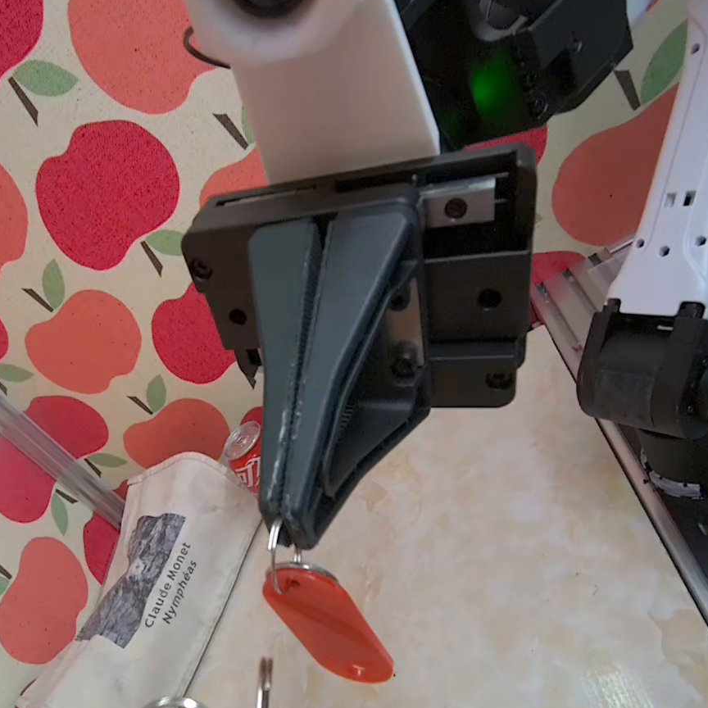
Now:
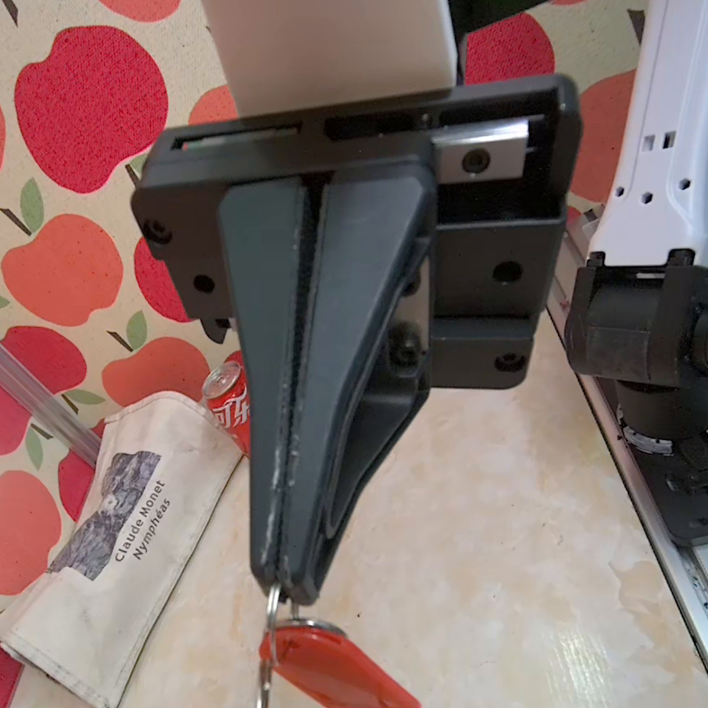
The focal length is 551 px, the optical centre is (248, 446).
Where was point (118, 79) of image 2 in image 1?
[132, 166]
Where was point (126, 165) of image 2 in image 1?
[142, 242]
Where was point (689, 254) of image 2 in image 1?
[699, 307]
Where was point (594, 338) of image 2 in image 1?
[603, 381]
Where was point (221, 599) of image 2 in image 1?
[252, 661]
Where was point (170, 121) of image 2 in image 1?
[183, 199]
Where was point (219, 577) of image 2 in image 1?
[249, 638]
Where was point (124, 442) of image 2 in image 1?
[148, 505]
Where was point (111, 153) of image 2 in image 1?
[127, 232]
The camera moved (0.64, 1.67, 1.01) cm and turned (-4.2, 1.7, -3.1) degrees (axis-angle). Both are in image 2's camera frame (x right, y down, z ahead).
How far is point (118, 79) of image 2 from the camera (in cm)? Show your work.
In image 1: (132, 166)
Lens distortion: small, but non-square pixels can throw off triangulation
Estimated depth ≈ 59.4 cm
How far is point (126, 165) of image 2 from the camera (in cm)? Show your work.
In image 1: (142, 242)
Lens distortion: small, but non-square pixels can throw off triangulation
Estimated depth ≈ 65.6 cm
